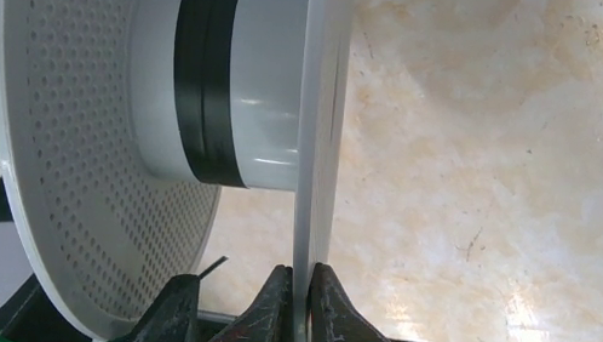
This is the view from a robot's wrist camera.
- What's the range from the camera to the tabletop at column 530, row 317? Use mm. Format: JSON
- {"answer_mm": 335}
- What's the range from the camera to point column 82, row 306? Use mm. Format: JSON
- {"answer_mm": 151}
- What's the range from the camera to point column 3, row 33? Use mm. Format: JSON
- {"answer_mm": 112}
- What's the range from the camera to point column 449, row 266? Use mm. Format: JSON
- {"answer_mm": 358}
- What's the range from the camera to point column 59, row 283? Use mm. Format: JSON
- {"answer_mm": 140}
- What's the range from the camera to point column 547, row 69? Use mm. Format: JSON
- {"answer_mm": 257}
